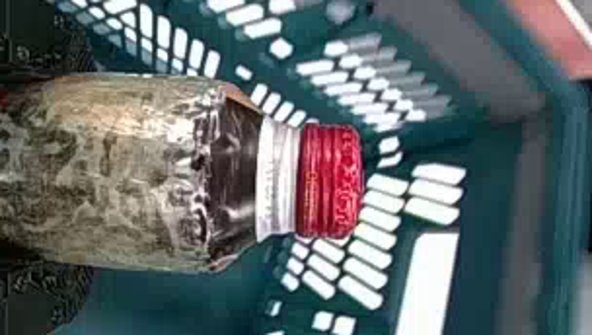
Input: How far back from the lens is the point at x=312, y=78? Roughly is fine.
Output: The point at x=312, y=78 sits 28 cm from the camera.
Input: How far from the point at x=367, y=108 is the point at x=127, y=236? Roughly is fine.
Output: The straight-line distance between the point at x=127, y=236 and the point at x=367, y=108 is 21 cm.
Input: Depth of the point at x=125, y=187 from the viewer? Roughly is fine.
Output: Judging by eye, the point at x=125, y=187 is 12 cm from the camera.
Input: Let me know the depth of the point at x=232, y=178. Roughly is fine.
Output: The camera is separated from the point at x=232, y=178 by 13 cm.
Input: I need to know if the point at x=127, y=236 is closer than 8.7 cm to the camera. Return a boolean.
Output: False
